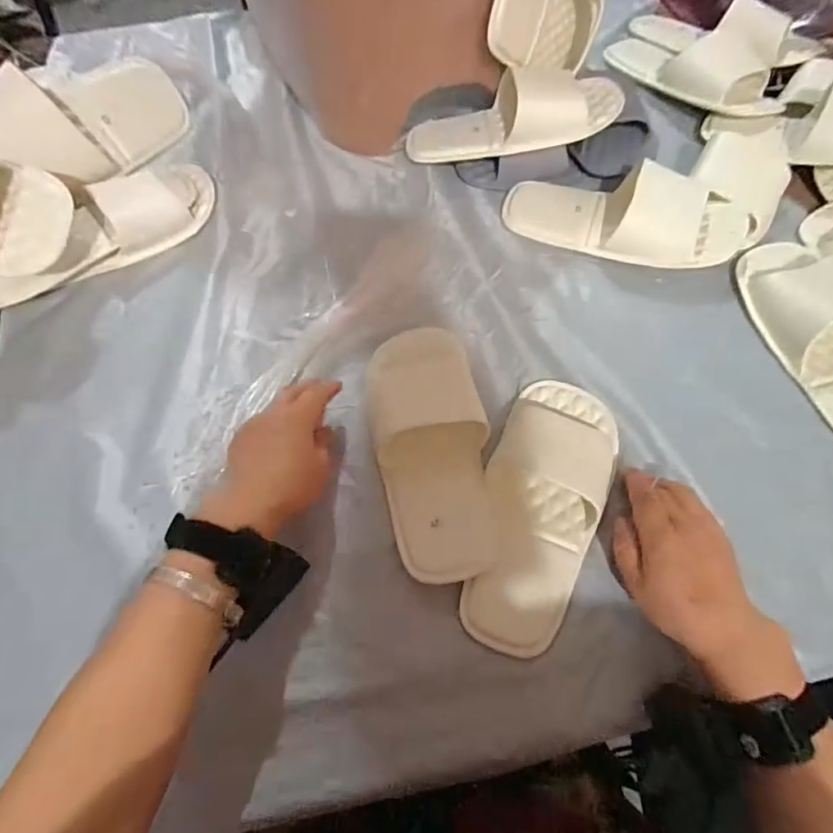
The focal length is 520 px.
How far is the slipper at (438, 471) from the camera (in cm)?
42.8
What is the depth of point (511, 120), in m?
0.527
